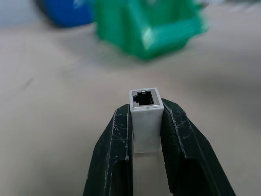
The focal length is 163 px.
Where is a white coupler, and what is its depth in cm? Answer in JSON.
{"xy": [145, 118], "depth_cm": 8.5}
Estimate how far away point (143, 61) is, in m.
0.219
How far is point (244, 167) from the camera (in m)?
0.089
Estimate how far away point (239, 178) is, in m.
0.084
